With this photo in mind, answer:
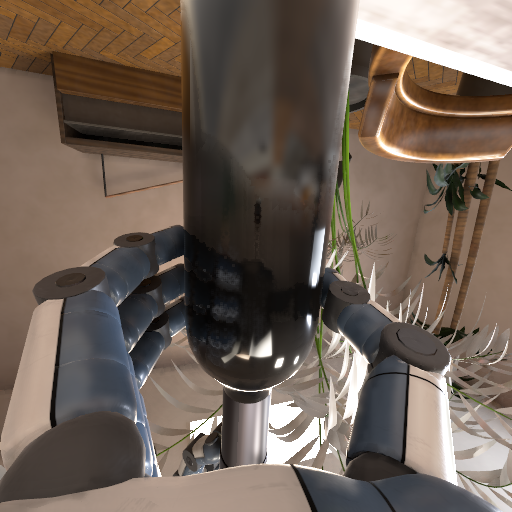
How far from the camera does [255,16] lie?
6.9cm

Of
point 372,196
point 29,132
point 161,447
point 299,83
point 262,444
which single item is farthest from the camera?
point 372,196

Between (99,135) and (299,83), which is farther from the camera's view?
(99,135)

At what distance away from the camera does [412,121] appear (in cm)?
41.0

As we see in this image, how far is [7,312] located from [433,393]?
118.63 inches

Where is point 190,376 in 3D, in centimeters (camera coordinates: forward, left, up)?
(245.1, 69.9, -128.6)

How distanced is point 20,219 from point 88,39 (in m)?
1.48

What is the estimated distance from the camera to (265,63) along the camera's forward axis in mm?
72

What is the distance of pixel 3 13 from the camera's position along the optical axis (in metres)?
1.16

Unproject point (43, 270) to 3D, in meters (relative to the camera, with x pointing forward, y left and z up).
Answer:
(2.028, 1.878, -0.128)

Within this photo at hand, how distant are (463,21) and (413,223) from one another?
3.56m

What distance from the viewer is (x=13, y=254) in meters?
1.94

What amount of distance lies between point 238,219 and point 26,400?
2.63 inches

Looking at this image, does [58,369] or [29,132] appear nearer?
[58,369]

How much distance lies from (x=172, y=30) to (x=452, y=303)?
361.0 centimetres

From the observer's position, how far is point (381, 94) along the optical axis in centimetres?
31.7

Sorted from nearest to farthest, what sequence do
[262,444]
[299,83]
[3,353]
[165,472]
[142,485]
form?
[142,485] → [299,83] → [262,444] → [165,472] → [3,353]

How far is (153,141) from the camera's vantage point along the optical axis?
195.8 cm

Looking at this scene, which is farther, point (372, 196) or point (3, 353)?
point (372, 196)

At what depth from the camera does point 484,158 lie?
1.435 feet

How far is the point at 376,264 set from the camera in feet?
10.09

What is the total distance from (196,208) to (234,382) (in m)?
0.08

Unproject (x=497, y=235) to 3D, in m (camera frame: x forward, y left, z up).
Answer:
(2.321, -2.442, 0.207)
